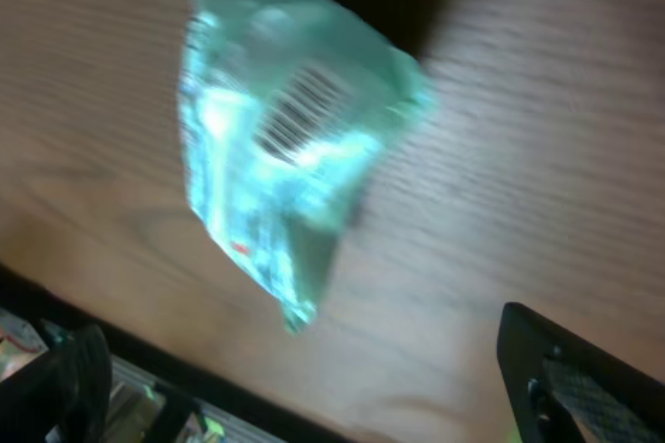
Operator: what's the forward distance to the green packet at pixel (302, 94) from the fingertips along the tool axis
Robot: About 3.7 centimetres, forward only.
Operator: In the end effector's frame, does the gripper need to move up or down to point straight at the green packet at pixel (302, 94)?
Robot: The gripper should go up.
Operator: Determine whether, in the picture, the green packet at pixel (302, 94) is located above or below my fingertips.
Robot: In the picture, the green packet at pixel (302, 94) is above the fingertips.
